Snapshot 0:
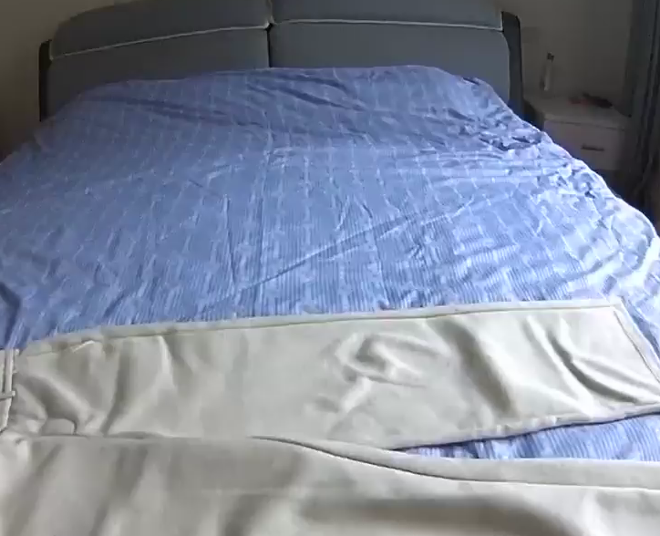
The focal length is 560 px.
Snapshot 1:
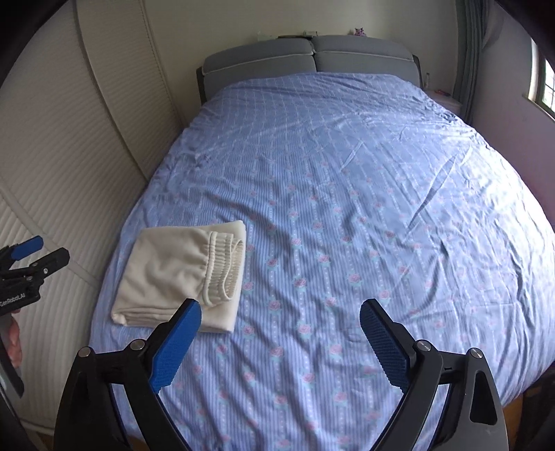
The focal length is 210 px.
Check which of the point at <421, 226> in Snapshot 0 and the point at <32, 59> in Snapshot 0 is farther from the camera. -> The point at <32, 59> in Snapshot 0.
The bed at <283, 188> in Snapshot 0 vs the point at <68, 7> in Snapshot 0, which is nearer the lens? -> The bed at <283, 188> in Snapshot 0.
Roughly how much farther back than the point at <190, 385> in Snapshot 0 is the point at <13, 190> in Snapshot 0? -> 0.7m.
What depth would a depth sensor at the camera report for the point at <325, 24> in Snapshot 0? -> 2.0m.
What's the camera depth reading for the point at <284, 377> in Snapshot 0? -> 0.7m.
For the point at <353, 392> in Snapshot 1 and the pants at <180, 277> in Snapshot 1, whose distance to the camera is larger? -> The pants at <180, 277> in Snapshot 1.
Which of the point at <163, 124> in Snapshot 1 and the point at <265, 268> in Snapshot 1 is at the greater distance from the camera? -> The point at <163, 124> in Snapshot 1.
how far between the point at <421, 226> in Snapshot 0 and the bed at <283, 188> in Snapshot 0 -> 0.3m.
